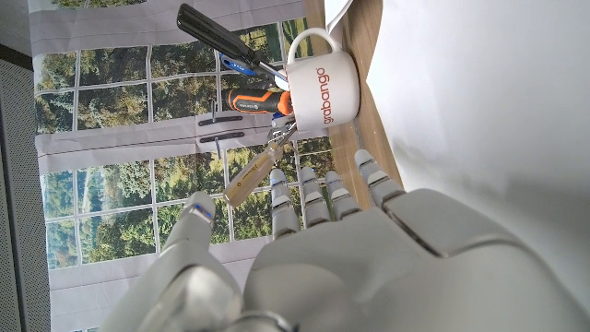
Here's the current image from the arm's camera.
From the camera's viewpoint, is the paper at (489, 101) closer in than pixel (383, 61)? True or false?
True.

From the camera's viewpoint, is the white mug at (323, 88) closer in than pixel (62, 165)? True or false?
True.

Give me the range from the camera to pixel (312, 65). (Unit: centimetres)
That's 26.4 centimetres.

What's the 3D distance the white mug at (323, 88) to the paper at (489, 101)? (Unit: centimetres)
Just about 18.3 centimetres.

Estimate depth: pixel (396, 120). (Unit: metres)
About 0.187 metres.

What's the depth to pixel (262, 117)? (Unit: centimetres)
It's about 58.4 centimetres away.

